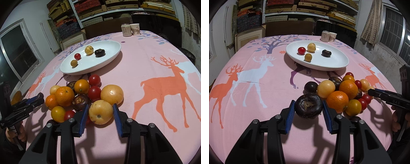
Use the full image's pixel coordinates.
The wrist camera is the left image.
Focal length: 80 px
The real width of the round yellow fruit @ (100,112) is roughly 3.8 cm.
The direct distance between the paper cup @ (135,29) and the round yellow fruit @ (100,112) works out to 54.1 cm.
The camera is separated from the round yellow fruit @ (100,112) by 11.0 cm.
